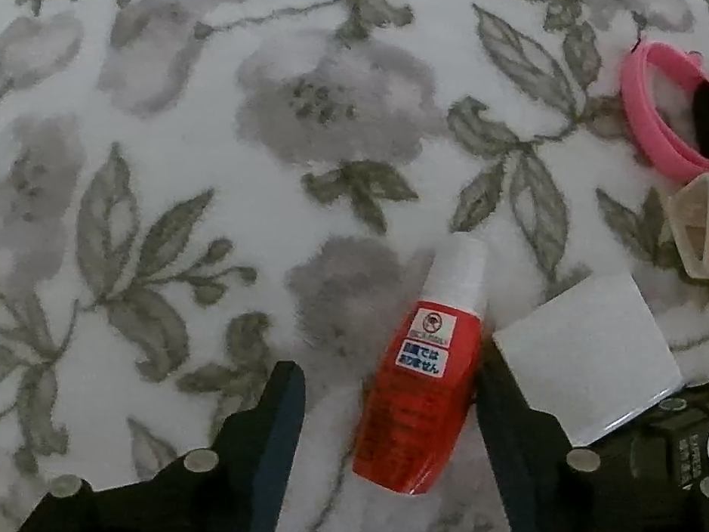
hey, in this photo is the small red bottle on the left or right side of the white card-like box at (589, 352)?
left
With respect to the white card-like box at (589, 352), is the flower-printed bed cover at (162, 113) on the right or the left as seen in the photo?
left
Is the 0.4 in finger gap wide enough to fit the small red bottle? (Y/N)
N
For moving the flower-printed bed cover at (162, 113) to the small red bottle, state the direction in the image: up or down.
down
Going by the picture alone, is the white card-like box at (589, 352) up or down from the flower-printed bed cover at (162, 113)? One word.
down
